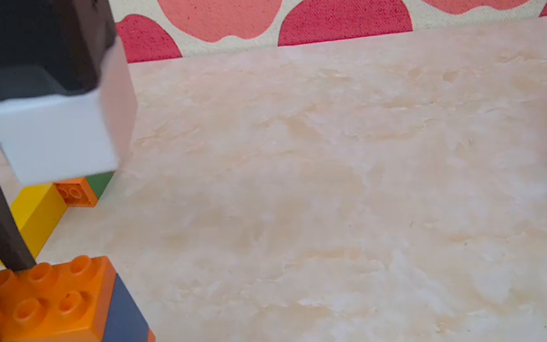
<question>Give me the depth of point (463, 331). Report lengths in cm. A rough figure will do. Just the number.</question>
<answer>29</answer>
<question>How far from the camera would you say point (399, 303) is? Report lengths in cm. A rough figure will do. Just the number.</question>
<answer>31</answer>
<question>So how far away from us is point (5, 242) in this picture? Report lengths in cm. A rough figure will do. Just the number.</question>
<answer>15</answer>
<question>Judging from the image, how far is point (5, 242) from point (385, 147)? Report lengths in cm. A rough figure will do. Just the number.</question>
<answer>35</answer>
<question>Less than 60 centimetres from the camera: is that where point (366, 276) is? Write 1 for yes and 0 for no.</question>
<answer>1</answer>
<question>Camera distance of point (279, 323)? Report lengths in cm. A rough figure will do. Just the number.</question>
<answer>31</answer>
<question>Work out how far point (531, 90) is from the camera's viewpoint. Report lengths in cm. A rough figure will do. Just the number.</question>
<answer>47</answer>
